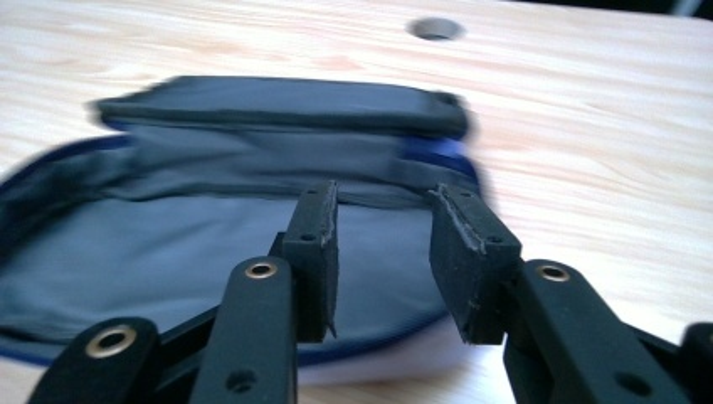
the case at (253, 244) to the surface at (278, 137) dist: 59mm
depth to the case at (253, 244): 187mm
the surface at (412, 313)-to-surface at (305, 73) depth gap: 137mm
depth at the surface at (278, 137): 197mm
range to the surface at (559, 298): 63mm
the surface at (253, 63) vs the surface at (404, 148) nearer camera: the surface at (404, 148)
